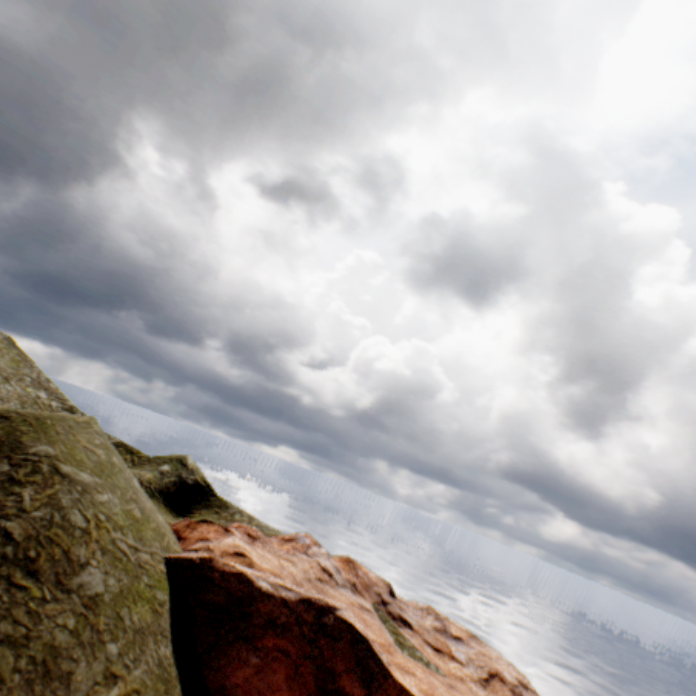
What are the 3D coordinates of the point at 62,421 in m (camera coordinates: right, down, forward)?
(-16.07, 4.00, 27.48)

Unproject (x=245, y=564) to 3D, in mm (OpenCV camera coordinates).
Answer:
(-5894, 12072, 28795)

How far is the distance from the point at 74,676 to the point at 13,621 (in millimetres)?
3015

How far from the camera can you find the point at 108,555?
23.2 m

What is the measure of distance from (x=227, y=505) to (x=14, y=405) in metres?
22.9

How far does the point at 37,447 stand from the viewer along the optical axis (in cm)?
2447

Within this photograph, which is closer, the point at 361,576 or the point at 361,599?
the point at 361,599

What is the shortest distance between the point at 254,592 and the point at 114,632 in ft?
24.4

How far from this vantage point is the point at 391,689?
2529cm

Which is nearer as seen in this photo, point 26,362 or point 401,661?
point 401,661

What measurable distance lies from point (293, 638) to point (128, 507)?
10829 millimetres

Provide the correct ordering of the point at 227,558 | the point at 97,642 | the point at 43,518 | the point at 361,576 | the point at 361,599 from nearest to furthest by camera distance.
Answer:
the point at 97,642
the point at 43,518
the point at 227,558
the point at 361,599
the point at 361,576

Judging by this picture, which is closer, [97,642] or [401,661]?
[97,642]

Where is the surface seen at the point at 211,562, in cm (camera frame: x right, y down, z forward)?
(-734, 1127, 2699)

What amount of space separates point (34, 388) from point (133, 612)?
39.5m

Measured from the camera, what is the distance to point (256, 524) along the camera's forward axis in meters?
45.6

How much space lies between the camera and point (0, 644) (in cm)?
1747

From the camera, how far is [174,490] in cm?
4539

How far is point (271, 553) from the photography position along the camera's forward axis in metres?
34.5

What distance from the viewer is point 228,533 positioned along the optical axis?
3258cm

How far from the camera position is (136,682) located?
20581mm

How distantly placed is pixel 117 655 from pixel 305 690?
30.2 feet

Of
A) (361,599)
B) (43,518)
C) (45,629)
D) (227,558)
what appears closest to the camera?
(45,629)
